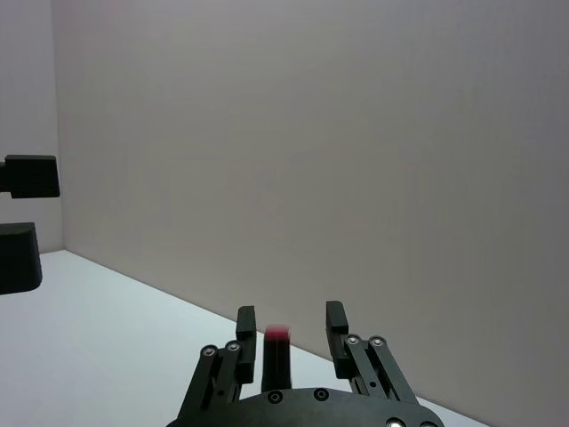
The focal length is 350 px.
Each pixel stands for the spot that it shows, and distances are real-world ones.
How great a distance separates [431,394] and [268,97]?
1.351ft

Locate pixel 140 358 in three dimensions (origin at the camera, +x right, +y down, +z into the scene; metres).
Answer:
(-0.179, 0.182, 0.439)

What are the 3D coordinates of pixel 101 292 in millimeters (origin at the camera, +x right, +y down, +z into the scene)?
(-320, 139, 617)

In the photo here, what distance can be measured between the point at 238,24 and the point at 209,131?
6.01 inches

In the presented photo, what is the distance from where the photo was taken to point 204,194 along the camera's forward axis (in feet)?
1.81

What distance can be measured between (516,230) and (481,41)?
0.18 meters

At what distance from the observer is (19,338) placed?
469mm

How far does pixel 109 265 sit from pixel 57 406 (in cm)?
41.0

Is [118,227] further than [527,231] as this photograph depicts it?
Yes

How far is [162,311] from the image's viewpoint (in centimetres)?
55.7

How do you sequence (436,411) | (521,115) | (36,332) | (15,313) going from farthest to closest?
1. (15,313)
2. (36,332)
3. (436,411)
4. (521,115)

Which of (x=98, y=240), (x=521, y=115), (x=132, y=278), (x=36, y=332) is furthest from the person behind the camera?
(x=98, y=240)

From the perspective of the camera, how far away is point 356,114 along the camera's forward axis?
40.1 centimetres

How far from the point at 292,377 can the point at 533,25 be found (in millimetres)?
439

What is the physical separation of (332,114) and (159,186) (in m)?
0.34

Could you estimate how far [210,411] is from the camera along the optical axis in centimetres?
10.6

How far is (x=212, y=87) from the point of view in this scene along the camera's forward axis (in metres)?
0.52

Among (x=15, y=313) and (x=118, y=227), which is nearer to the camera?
(x=15, y=313)

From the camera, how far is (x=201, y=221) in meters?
0.56

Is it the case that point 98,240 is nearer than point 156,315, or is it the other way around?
point 156,315

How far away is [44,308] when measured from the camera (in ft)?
1.81

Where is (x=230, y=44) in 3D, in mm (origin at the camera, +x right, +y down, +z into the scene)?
(-72, -237, 486)

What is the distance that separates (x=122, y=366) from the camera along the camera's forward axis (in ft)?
1.38
